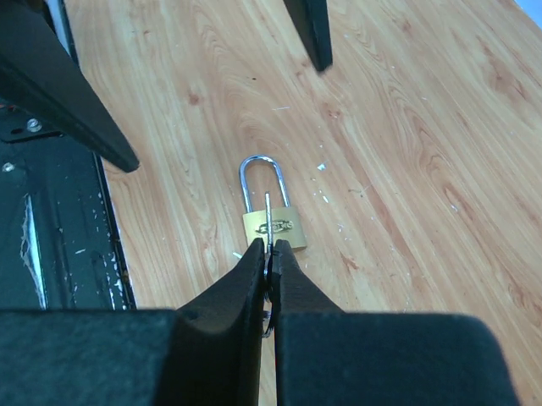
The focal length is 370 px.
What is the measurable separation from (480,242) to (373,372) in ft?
1.409

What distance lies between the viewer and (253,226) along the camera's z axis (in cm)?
36.1

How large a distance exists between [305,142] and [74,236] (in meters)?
0.261

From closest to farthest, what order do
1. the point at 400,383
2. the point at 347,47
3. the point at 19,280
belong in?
the point at 400,383, the point at 19,280, the point at 347,47

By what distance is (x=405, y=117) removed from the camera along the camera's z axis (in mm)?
464

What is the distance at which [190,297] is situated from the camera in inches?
13.30

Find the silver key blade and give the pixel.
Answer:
[268, 214]

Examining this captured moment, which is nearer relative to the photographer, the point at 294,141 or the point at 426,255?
the point at 426,255

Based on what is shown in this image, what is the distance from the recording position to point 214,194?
0.387m

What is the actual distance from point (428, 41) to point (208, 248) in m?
0.454

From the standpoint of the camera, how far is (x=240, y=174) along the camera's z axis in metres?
0.394

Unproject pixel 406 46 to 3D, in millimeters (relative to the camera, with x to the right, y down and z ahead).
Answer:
(200, -232, 528)

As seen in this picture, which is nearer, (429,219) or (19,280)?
(19,280)

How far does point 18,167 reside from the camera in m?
0.374

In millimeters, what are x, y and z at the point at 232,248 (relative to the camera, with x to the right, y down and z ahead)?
(-38, 45, 363)

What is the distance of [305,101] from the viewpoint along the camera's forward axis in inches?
18.04

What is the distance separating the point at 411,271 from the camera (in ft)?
1.217

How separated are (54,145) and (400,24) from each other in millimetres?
505
